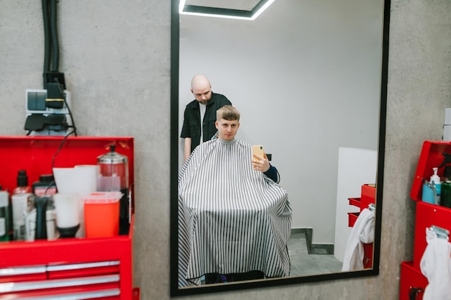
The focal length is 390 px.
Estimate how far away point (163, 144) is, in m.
1.471
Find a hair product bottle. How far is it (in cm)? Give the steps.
Location: (19, 206)
Edge pixels: (15, 239), (23, 170)
Span in the image = sqrt((23 - 15)^2 + (239 - 170)^2) = 69 px
True span ≈ 21.0 cm
Distance from the camera = focal length * true span / span in the image = 390 * 21.0 / 69 = 118.7 cm
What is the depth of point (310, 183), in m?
1.673
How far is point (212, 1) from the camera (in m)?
1.492
